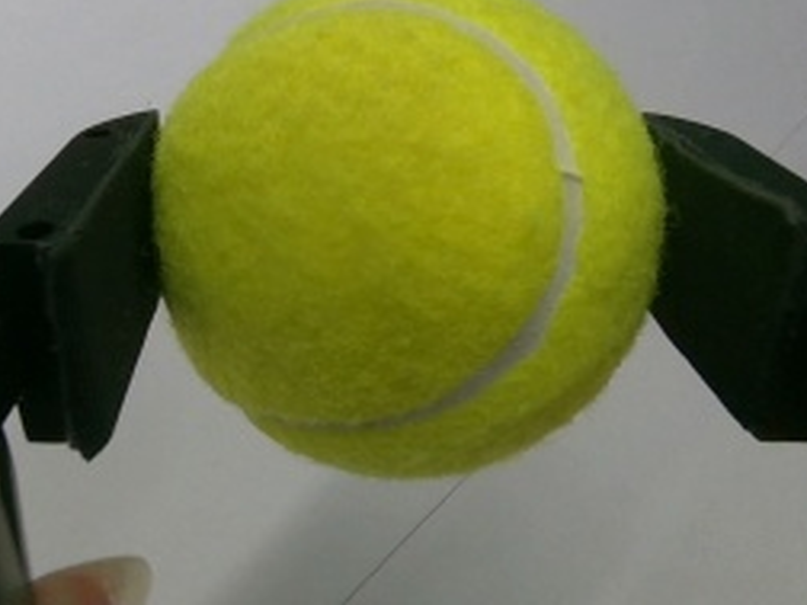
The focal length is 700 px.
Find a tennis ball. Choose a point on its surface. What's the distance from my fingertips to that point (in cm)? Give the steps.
Where the fingertips would meet: at (382, 190), depth ≈ 10.8 cm
Tennis ball: at (411, 196), depth ≈ 7.9 cm
Forward = object depth - fingertip depth = 7.9 - 10.8 = -2.9 cm
Right of the fingertips ≈ 0.2 cm
Down from the fingertips ≈ 0.2 cm
Straight-line distance = sqrt(forward^2 + right^2 + down^2) = sqrt((-2.9)^2 + 0.2^2 + 0.2^2) = 2.9 cm
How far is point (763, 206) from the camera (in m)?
0.082
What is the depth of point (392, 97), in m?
0.081
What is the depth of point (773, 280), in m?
0.080
